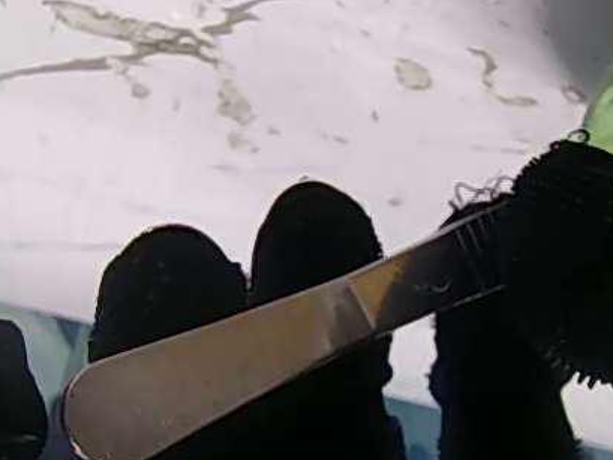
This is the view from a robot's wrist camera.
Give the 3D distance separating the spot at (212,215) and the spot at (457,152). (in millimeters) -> Roughly 86 mm.
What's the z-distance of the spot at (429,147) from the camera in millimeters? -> Roughly 184 mm.
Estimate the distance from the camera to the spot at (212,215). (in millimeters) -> Roughly 244 mm.
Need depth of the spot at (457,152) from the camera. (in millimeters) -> Roughly 185 mm.
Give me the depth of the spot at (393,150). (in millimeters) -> Roughly 189 mm.
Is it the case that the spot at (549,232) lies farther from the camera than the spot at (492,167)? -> No.
